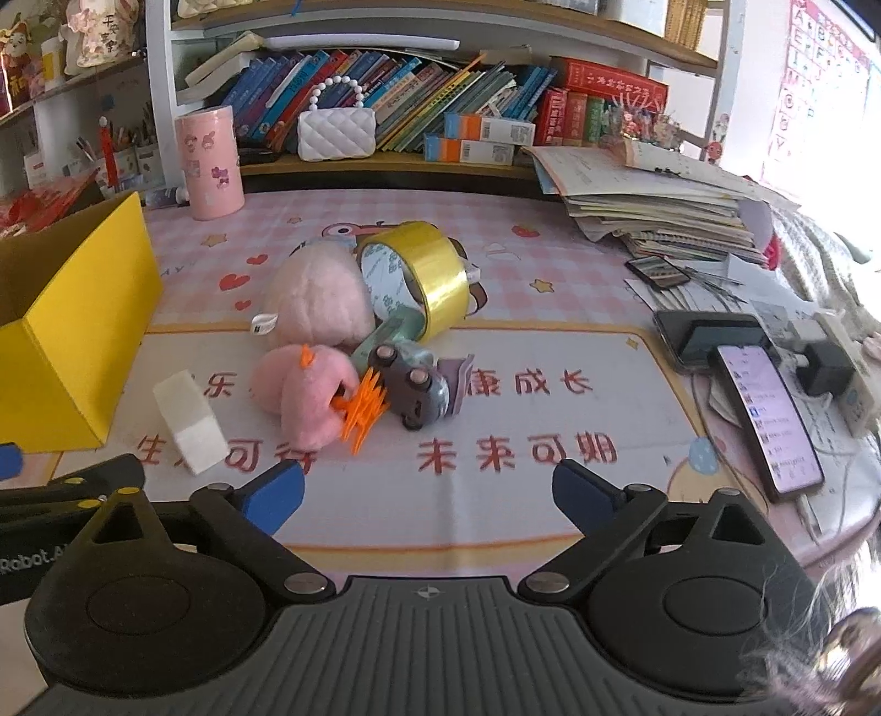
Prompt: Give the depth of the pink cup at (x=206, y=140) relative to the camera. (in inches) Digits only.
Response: 17.2

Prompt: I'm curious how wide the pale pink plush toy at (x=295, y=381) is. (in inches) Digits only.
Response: 2.2

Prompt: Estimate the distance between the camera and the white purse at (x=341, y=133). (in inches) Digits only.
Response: 22.1

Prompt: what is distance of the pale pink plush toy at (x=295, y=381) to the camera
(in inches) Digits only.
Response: 9.0

